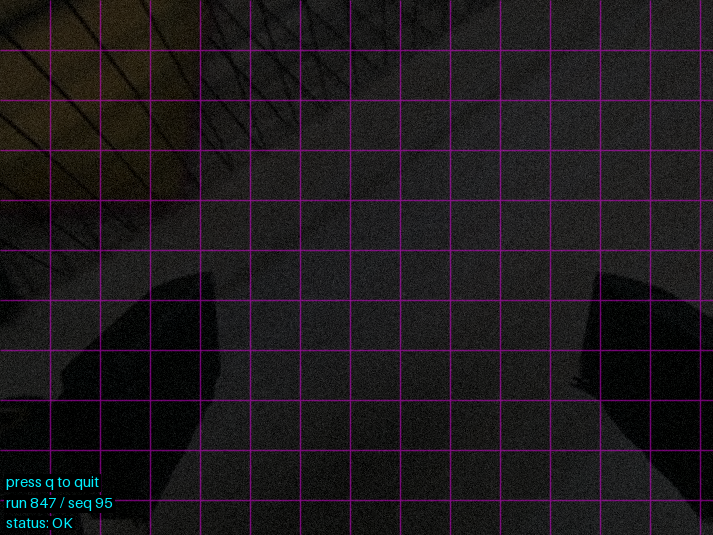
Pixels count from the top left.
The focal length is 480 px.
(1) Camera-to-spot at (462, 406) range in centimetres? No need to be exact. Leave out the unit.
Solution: 14
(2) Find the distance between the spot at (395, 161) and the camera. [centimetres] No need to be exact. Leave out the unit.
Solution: 17
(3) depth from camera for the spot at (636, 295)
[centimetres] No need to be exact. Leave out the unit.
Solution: 8
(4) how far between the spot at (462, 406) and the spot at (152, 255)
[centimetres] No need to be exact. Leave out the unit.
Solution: 11
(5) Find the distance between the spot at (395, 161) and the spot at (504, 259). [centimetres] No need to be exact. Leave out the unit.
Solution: 5
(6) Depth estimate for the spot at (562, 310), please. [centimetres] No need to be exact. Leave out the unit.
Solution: 14
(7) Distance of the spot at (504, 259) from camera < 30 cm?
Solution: yes
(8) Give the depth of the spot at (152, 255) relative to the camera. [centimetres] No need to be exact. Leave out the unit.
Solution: 16
